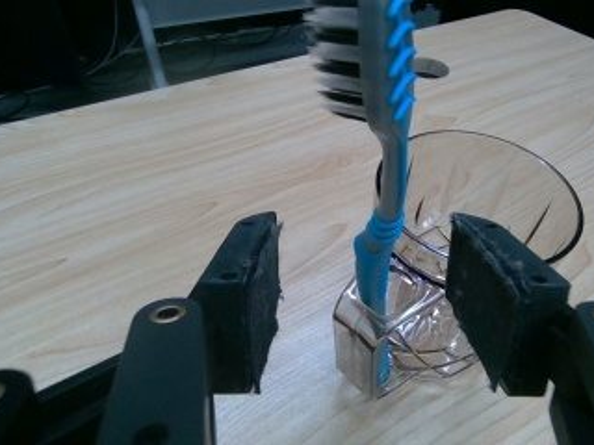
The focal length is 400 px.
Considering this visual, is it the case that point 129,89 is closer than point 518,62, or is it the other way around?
point 518,62

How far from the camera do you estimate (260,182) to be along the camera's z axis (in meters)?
0.302

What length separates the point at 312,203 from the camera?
11.33 inches

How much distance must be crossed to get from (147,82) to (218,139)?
149.3 centimetres

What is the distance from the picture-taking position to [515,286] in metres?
0.071

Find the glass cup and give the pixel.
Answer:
(477,199)

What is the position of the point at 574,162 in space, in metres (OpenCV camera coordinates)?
(0.231, -0.050, 0.319)

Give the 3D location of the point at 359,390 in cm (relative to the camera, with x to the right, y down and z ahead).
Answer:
(3.1, 8.3, 19.7)

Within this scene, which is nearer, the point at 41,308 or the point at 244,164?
the point at 41,308

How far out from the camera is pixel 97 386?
6.6 centimetres

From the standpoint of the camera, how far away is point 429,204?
0.196 m

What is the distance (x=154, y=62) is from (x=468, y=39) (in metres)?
1.275

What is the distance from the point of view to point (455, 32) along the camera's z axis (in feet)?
1.622

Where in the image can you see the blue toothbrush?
(385,199)

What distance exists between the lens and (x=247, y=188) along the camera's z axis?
0.978 ft

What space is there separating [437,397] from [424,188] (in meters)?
0.104

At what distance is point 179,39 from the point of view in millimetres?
1828

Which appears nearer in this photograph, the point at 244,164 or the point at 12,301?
the point at 12,301

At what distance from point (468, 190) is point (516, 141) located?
7.49 inches
